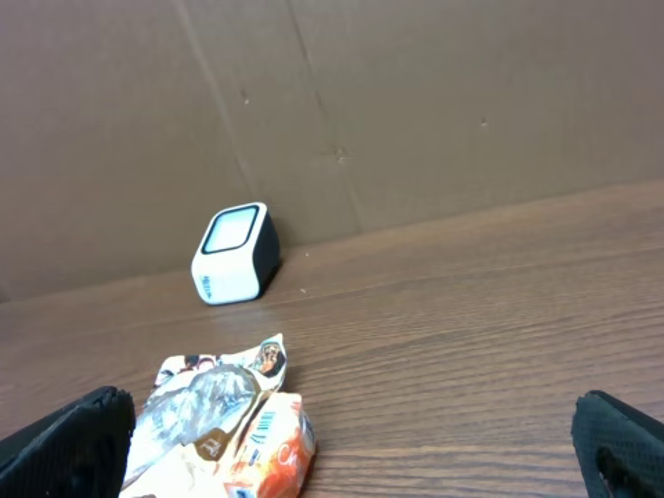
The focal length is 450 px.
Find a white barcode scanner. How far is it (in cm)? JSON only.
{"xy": [234, 267], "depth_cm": 55.6}
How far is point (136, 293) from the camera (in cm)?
70.8
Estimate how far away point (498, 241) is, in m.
0.527
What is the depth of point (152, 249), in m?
0.760
